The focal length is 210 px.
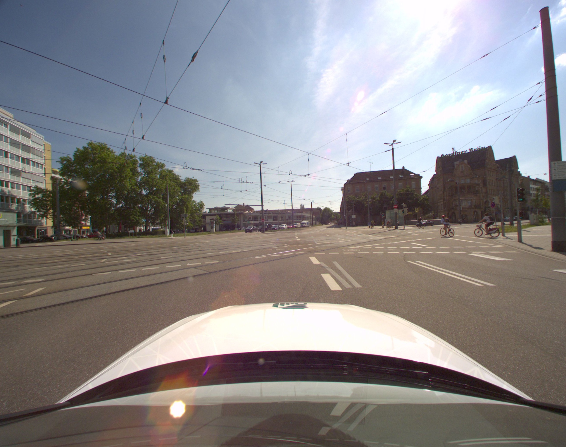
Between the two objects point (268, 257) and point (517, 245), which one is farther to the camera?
point (517, 245)

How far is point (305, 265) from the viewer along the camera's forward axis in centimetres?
743

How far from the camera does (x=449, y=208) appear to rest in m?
75.4

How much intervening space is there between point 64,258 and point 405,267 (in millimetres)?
17395

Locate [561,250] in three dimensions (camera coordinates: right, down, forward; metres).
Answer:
(11.52, 1.18, 8.87)

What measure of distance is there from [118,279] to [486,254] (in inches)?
537

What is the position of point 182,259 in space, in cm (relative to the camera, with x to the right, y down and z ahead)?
(-495, 173, 1000)

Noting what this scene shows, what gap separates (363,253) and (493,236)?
14.2m

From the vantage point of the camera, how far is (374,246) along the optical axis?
12.4 meters

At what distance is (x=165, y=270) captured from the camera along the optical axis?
7.27m

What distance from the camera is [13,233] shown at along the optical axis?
2665cm

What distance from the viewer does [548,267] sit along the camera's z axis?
6484mm

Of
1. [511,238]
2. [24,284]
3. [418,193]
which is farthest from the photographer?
[418,193]

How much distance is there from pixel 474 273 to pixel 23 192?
67690 mm

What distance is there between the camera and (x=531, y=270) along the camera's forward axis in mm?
6123

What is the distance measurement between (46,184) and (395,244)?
2863 inches

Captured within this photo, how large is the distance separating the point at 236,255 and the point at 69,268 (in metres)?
6.62

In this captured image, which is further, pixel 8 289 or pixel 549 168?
pixel 549 168

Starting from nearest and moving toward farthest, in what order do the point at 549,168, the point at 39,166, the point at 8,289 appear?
the point at 8,289, the point at 549,168, the point at 39,166

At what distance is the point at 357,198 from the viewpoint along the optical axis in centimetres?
6757

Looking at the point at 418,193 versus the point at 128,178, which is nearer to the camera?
the point at 128,178

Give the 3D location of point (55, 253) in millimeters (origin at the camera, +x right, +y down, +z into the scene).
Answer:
(-17887, 2369, 16382)

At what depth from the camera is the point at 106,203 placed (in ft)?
140
